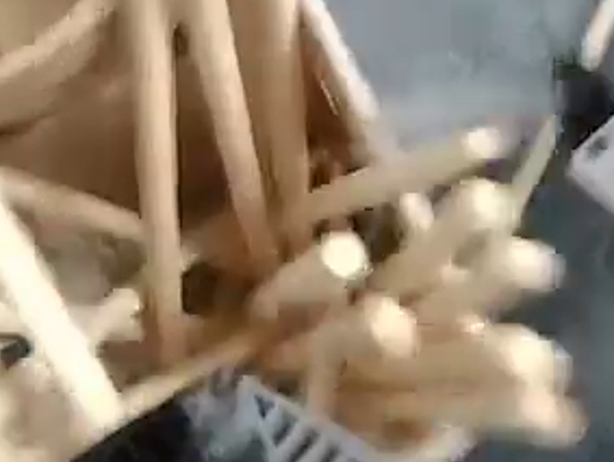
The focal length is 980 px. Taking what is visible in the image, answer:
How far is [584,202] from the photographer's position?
27.9cm

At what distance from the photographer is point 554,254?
0.28 meters

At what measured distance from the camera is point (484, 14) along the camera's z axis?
0.28 metres

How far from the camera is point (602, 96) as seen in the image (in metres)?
0.28

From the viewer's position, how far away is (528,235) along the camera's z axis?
282 mm
